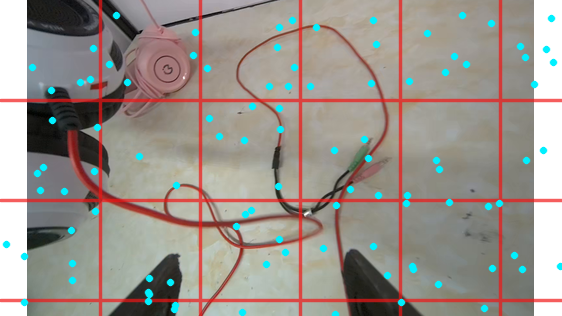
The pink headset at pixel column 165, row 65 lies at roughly 41.0 centimeters from the camera.
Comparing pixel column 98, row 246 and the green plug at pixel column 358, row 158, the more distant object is pixel column 98, row 246.
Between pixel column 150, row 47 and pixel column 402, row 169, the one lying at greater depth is pixel column 150, row 47.
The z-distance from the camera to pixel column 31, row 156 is 9.0 centimeters.
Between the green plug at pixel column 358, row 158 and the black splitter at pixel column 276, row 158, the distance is 10.4 centimeters.
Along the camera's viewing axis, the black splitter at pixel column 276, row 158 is 30.2 centimeters out.
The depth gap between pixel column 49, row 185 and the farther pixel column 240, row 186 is 22.2 centimeters.
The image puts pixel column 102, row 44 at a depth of 11.8 centimeters.
